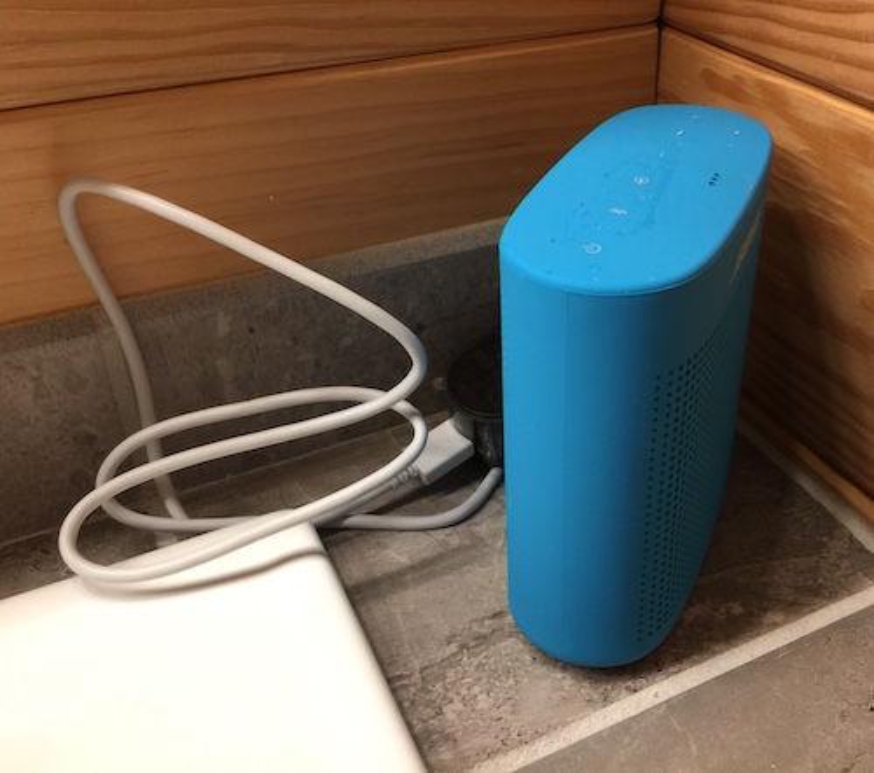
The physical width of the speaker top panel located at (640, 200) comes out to 0.050 metres.
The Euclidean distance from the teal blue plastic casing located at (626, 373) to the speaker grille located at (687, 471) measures 0.055 metres.
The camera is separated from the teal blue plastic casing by 0.382 metres.
